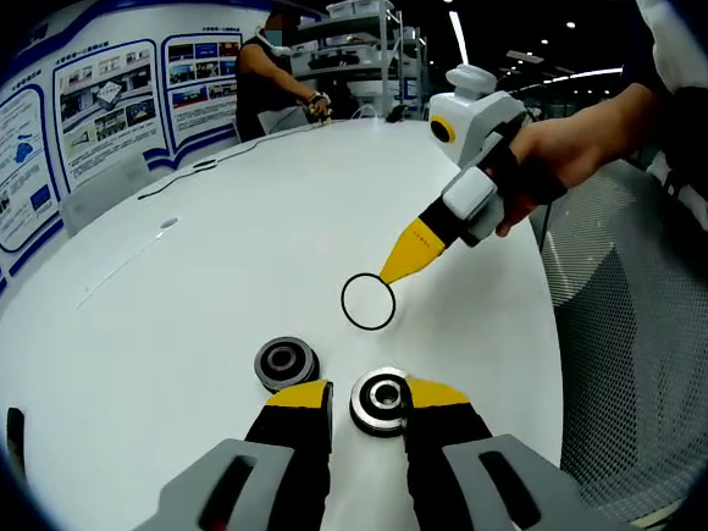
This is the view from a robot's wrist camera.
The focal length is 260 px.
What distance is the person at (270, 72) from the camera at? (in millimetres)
Its depth is about 1037 millimetres.

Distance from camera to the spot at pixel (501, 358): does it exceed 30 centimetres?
no

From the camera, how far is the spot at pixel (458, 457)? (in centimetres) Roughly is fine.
Maybe 5 centimetres.

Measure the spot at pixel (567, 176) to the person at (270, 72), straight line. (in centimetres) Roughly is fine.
I'd say 143 centimetres.

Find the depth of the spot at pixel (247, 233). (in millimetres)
Approximately 340 millimetres.

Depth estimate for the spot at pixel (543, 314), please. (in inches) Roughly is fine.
I'd estimate 7 inches.

